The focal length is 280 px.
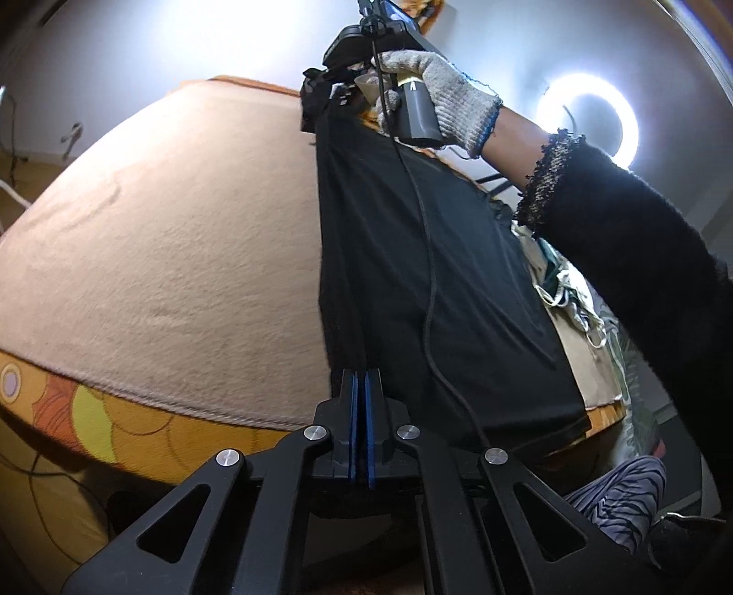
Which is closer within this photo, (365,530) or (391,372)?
(365,530)

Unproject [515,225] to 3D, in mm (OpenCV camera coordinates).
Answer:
(312, -158, 494)

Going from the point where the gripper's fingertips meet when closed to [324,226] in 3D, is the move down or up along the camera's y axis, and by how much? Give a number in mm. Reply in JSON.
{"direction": "up", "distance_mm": 91}

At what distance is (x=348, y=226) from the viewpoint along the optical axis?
0.218m

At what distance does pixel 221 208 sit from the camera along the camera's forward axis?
17.1 cm

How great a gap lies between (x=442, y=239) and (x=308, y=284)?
17.3cm

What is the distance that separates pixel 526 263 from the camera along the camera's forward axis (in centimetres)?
38.0

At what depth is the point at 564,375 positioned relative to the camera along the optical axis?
27.0 cm

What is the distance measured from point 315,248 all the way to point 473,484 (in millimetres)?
170

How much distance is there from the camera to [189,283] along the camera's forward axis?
0.131 metres

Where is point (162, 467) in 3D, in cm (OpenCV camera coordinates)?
(-8.1, 6.7, 7.9)

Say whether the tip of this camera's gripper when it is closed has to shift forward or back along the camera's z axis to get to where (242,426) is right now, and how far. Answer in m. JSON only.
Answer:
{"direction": "back", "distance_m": 0.022}

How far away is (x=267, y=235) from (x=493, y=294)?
0.747 feet

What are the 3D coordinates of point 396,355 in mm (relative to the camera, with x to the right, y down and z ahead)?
(22, 32, 169)

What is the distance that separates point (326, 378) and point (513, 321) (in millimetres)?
219

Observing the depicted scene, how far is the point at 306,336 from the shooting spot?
15.0 cm

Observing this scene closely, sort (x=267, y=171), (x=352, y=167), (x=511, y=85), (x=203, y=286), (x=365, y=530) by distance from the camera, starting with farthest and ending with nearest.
(x=511, y=85), (x=352, y=167), (x=267, y=171), (x=203, y=286), (x=365, y=530)

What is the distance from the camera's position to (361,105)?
42.0 cm

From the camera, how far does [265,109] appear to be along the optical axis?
0.989 ft

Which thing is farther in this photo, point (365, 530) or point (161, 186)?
point (161, 186)

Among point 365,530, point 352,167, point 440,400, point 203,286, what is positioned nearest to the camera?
point 365,530

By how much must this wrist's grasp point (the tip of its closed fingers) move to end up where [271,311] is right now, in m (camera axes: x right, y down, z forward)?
(-0.048, -0.030, 0.018)

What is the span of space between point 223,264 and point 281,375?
0.239ft

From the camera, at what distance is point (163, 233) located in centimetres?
13.7

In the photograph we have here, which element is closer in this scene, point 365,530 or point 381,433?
point 381,433

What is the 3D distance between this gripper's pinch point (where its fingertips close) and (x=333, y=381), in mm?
18

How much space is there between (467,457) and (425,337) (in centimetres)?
12.0
